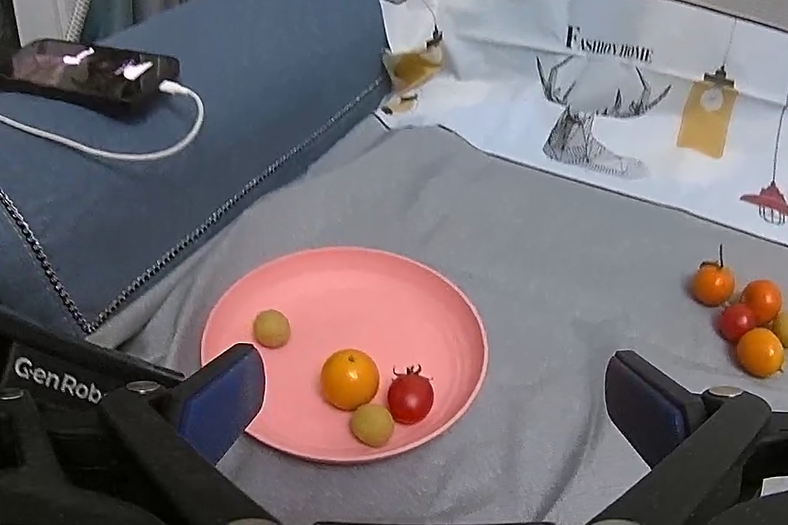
A tight bounding box around the red tomato @ <411, 389> must grow to also include the phone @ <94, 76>. Which side edge has to be pushed outward, the left or right one?
left
Taking horizontal pixel position as a number rising toward the right, does the phone score higher than the red tomato @ <411, 389>?
no
